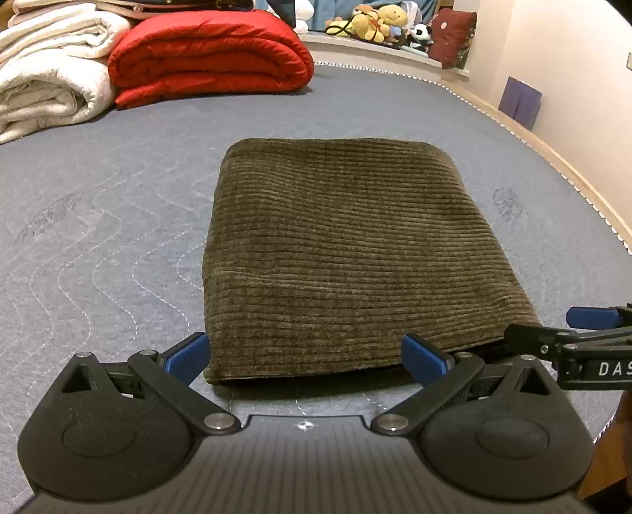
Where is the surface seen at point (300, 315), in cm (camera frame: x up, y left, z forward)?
(-3.4, 0.5, 19.6)

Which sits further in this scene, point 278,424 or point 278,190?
point 278,190

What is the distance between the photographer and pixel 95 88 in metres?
0.582

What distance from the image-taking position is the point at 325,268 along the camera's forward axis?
0.224 m

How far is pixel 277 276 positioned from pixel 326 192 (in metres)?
0.108

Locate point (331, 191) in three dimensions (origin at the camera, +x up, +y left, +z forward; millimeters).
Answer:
(71, -24, 280)

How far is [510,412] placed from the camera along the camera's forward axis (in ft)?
0.180

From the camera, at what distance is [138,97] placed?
67.1 centimetres

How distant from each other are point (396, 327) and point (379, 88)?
1.093 metres

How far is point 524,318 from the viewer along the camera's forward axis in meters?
0.202

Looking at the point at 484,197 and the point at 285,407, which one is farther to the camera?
the point at 484,197

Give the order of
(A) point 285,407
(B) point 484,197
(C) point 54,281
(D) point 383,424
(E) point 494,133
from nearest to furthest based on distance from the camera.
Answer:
(D) point 383,424
(A) point 285,407
(C) point 54,281
(B) point 484,197
(E) point 494,133

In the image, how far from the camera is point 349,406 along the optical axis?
20.0 cm

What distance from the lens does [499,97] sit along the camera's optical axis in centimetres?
123.4

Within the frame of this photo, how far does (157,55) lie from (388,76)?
3.571ft

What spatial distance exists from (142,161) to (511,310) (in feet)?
1.884

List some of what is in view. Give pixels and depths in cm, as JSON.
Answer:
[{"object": "grey quilted mattress", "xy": [98, 206], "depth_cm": 34.5}, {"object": "olive-brown corduroy pants", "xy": [327, 253], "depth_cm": 23.3}, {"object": "rolled red quilt", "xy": [209, 59], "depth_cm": 64.6}]

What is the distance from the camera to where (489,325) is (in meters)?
0.200
